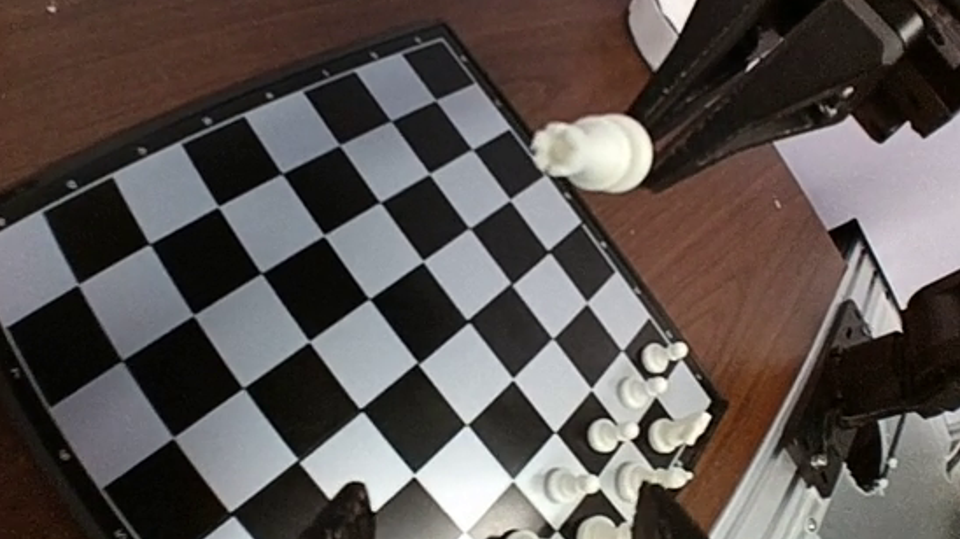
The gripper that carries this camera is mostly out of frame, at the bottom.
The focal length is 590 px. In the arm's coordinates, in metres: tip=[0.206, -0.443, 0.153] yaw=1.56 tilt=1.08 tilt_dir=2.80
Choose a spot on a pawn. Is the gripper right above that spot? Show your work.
Pawn: pixel (607, 434)
Spot straight below the gripper: (308, 515)
Gap right in the image ≈ 0.126 m
Gap up in the image ≈ 0.043 m
Image right, in the arm's axes = (cos(yaw), sin(yaw)) = (cos(1.56), sin(1.56)) = (0.011, 1.000)
Image up, in the arm's axes = (-sin(yaw), cos(yaw)) = (-1.000, 0.011)
Move = gap right × image right + gap up × image up = 0.126 × (0.011, 1.000) + 0.043 × (-1.000, 0.011) = (-0.042, 0.126) m
New position = tip + move = (0.206, -0.443) + (-0.042, 0.126) = (0.164, -0.317) m
Length of the move = √((-0.042)² + 0.126²) = 0.133 m
Lined up (within 0.02 m)? 0.133 ≥ 0.02, so no
